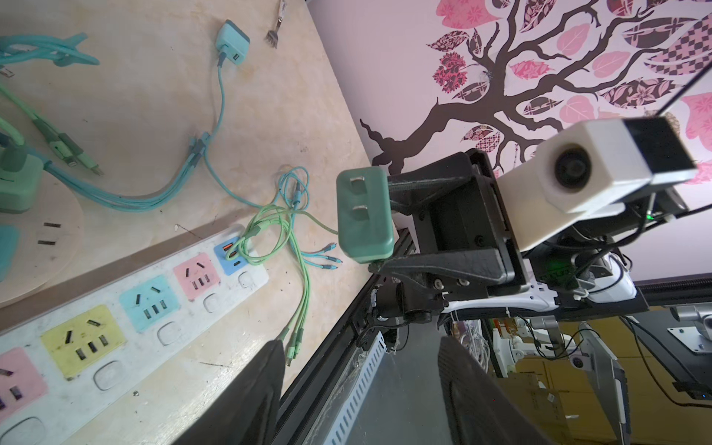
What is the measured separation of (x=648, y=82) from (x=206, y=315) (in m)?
0.843

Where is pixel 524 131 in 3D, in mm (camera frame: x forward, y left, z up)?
(607, -401, 182)

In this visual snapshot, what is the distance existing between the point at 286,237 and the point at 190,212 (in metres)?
0.132

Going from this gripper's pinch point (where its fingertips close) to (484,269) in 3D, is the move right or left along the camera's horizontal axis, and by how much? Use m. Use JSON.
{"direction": "right", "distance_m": 0.075}

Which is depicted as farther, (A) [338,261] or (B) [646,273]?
(B) [646,273]

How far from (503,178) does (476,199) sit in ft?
0.077

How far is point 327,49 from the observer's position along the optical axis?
0.766 metres

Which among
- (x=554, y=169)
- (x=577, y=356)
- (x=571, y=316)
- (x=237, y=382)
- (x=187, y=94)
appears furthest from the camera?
(x=577, y=356)

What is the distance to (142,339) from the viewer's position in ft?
0.681

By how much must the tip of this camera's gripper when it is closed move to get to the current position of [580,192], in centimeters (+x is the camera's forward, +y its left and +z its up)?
(2.2, -10.4, 5.9)

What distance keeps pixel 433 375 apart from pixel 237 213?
651mm

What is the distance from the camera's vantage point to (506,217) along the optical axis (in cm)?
16.9

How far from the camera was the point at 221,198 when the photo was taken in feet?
1.076

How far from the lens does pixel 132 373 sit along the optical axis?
0.647 feet

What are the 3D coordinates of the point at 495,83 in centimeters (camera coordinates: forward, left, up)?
(60.5, -33.0, 29.2)

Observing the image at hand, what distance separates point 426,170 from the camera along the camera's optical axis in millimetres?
164

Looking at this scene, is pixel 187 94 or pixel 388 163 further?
pixel 388 163

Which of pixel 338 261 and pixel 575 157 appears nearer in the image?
pixel 575 157

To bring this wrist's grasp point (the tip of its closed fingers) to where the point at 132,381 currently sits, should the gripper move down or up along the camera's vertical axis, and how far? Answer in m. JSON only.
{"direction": "down", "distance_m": 0.075}

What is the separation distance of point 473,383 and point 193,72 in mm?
442

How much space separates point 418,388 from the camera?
0.596 metres

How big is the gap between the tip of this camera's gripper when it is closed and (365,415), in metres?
0.434

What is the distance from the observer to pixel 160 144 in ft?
0.941

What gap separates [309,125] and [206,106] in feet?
0.719

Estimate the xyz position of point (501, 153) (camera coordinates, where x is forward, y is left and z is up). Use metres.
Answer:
(0.641, -0.365, 0.139)

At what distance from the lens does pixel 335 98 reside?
666mm

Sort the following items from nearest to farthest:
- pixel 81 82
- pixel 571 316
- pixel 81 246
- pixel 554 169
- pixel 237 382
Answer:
1. pixel 237 382
2. pixel 554 169
3. pixel 81 246
4. pixel 81 82
5. pixel 571 316
